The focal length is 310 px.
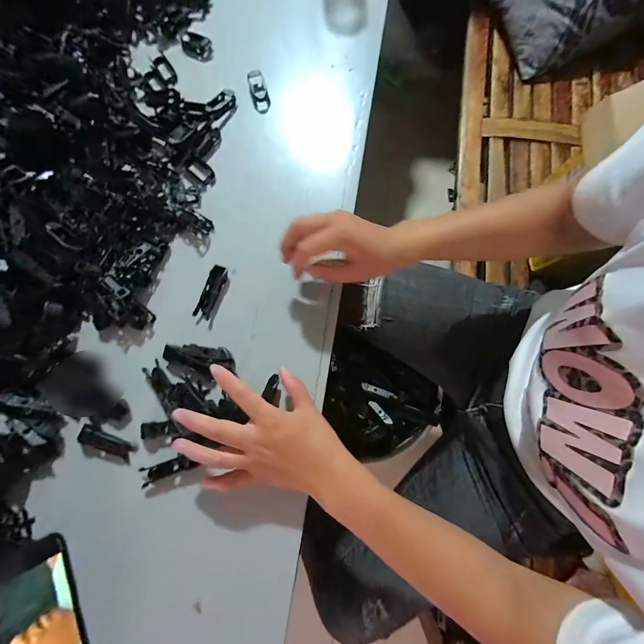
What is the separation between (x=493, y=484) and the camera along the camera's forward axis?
435mm

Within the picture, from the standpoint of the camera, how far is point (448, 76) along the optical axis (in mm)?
997

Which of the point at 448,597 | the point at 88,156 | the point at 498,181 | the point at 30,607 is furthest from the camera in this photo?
the point at 498,181

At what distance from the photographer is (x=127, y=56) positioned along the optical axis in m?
0.468

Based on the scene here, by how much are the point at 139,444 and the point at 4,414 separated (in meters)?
0.157

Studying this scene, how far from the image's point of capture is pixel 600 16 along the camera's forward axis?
0.639 meters

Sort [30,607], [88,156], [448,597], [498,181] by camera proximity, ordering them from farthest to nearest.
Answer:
[498,181], [88,156], [30,607], [448,597]

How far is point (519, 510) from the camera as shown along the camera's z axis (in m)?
0.415

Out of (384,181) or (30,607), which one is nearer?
(30,607)

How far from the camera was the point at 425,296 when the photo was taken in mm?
474

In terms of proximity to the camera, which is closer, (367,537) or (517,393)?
(367,537)

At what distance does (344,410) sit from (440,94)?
1.073 metres

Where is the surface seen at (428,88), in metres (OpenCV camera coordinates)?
(0.346, -0.758, 1.018)

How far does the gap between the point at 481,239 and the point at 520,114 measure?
0.578 metres

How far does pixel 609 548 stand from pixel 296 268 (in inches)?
12.70

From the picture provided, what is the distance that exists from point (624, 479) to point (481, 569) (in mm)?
142

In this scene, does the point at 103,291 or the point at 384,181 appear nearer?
the point at 103,291

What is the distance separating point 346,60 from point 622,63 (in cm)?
67.4

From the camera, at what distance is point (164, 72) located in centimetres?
46.4

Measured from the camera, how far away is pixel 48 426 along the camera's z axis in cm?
34.8

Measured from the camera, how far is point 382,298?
47.4cm

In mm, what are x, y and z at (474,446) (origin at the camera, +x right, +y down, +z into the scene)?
(223, 181, 457)

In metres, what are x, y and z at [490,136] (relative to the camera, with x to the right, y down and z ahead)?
(0.371, -0.409, 0.690)
